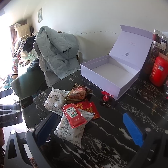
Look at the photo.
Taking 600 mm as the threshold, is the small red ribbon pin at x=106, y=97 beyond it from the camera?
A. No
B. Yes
A.
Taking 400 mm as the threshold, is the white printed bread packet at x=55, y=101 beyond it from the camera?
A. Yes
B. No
B.
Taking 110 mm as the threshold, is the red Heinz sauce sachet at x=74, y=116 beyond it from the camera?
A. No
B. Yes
B.
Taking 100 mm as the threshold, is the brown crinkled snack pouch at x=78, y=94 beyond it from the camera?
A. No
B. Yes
B.
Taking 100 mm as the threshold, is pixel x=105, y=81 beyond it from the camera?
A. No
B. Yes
B.
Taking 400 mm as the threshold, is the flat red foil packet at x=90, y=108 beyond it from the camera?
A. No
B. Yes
A.
